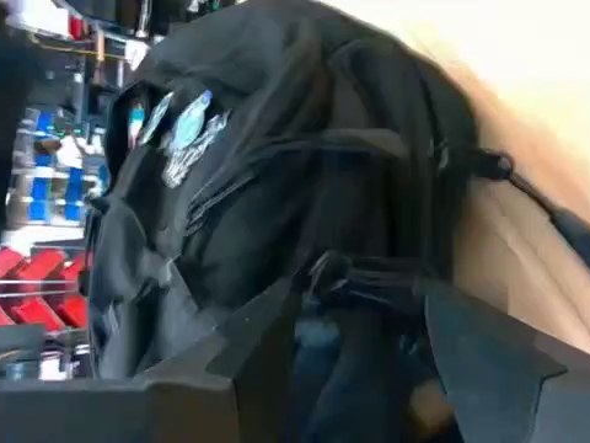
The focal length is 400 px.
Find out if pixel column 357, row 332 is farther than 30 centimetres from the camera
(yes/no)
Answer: no
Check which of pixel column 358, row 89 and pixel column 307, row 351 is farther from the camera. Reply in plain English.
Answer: My answer is pixel column 358, row 89.
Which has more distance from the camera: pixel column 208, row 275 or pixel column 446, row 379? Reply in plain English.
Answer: Pixel column 208, row 275 is the farther one.
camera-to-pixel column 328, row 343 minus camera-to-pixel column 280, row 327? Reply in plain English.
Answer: Pixel column 328, row 343 sits 6.4 centimetres further back.
